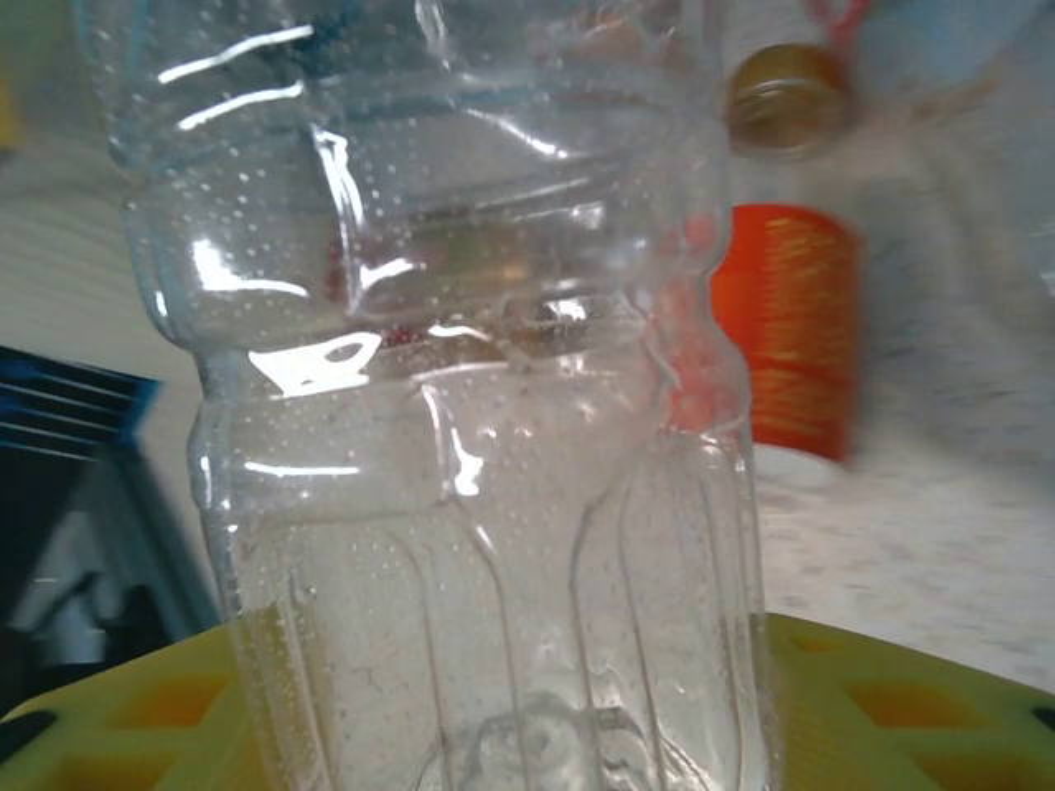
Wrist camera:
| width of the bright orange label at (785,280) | 3.6 cm. |
